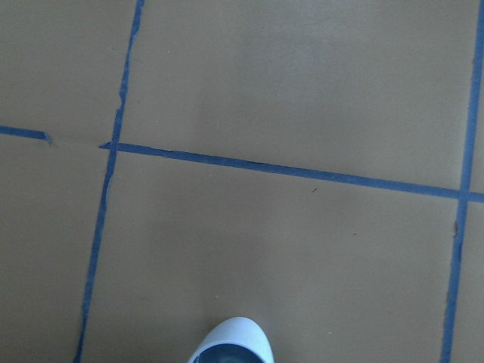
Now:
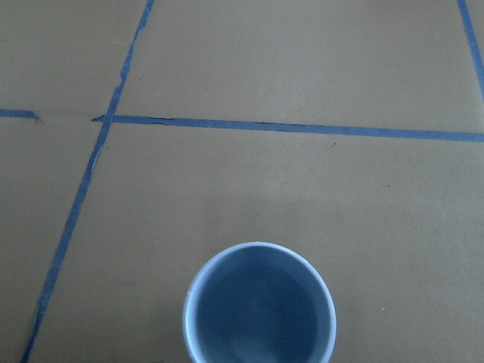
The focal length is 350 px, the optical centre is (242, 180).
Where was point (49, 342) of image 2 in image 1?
[94, 335]
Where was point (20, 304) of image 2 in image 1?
[69, 307]
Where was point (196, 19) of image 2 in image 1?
[192, 22]
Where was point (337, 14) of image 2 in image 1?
[343, 26]
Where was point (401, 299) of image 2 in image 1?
[343, 326]
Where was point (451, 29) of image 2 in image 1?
[459, 57]
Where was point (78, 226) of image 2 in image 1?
[101, 250]
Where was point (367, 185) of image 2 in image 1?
[336, 232]
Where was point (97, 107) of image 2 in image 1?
[102, 132]
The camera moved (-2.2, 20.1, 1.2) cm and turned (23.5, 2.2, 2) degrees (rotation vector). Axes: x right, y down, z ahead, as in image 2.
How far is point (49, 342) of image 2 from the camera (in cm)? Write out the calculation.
In image 1: (94, 335)
Lens distortion: small
Corrected for the turn = (94, 335) rotated by (-23.5, -2.2, -2) degrees = (31, 576)
Parallax in y = 576 - 342 = 234 px
Pixels from centre = 576 - 180 = 396 px
Depth = (focal length * move down - pixels from centre * move ahead) / parallax = (350 * 20.1 - 396 * 1.2) / 234 = (7035 - 475.2) / 234 = 6559.8 / 234 = 28.0 cm
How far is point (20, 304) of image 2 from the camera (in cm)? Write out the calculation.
In image 1: (69, 307)
Lens distortion: small
Corrected for the turn = (69, 307) rotated by (-23.5, -2.2, -2) degrees = (5, 528)
Parallax in y = 528 - 304 = 224 px
Pixels from centre = 528 - 180 = 348 px
Depth = (focal length * move down - pixels from centre * move ahead) / parallax = (350 * 20.1 - 348 * 1.2) / 224 = (7035 - 417.6) / 224 = 6617.4 / 224 = 29.5 cm
